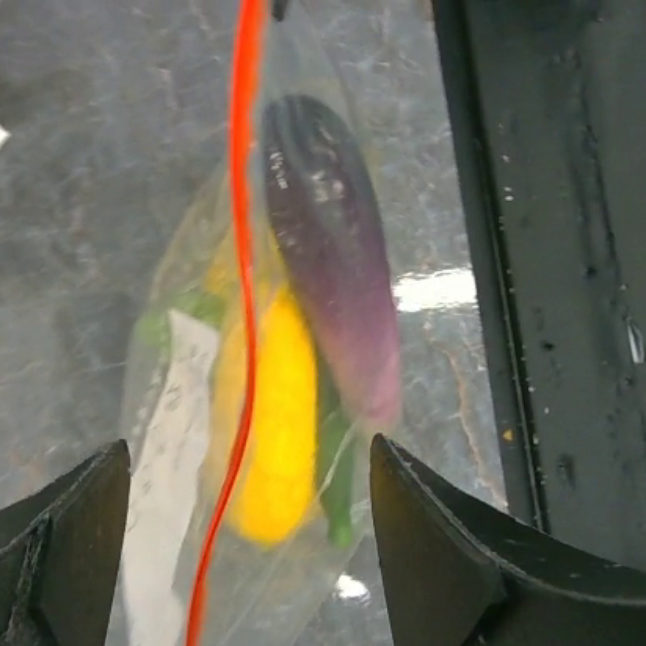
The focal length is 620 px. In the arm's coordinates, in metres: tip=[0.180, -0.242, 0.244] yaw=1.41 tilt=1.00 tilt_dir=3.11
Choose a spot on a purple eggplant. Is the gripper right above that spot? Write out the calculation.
Purple eggplant: pixel (333, 267)
Where the gripper would land: (327, 451)
Gap right in the picture ≈ 0.014 m
Gap up in the picture ≈ 0.077 m
Picture right, in the arm's axes = (cos(yaw), sin(yaw)) = (cos(1.41), sin(1.41)) = (0.160, 0.987)
Picture up, in the arm's axes = (-sin(yaw), cos(yaw)) = (-0.987, 0.160)
Move = gap right * picture right + gap up * picture up = 0.014 * (0.160, 0.987) + 0.077 * (-0.987, 0.160) = (-0.074, 0.026) m
Target = tip + move = (0.180, -0.242) + (-0.074, 0.026) = (0.106, -0.216) m
Distance to move = sqrt((-0.074)^2 + 0.026^2) = 0.078 m
Lined up (within 0.02 m)? 0.078 >= 0.02, so no
